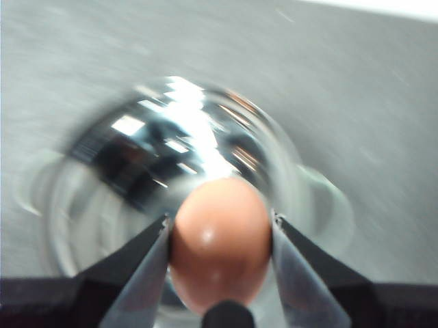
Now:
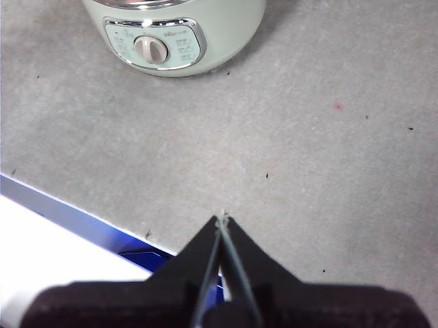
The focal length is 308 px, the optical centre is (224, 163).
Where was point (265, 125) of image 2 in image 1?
out of view
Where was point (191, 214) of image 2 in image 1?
out of view
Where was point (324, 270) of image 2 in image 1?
out of view
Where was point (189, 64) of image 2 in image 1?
out of view
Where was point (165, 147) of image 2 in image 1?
out of view
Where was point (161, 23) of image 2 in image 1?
out of view
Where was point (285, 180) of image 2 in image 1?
out of view
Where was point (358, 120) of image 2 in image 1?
out of view
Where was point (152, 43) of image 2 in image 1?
out of view
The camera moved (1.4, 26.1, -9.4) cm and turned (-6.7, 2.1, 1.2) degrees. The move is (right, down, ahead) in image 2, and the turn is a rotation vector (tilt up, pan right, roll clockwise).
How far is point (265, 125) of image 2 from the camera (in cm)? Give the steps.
In image 1: out of view, so can't triangulate
Estimated depth: about 40.7 cm
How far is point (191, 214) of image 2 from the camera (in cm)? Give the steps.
In image 1: out of view, so can't triangulate
Estimated depth: about 37.7 cm
